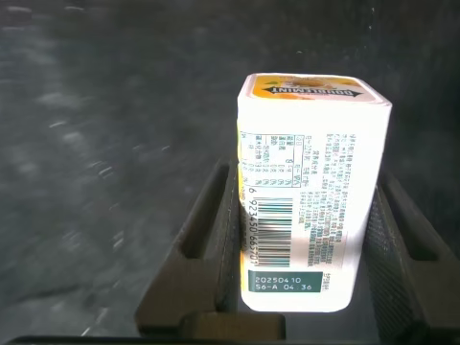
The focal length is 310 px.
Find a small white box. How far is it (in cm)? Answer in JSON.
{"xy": [313, 118], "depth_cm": 9.4}
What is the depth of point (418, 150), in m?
0.127
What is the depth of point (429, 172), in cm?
13.1
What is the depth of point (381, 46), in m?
0.112
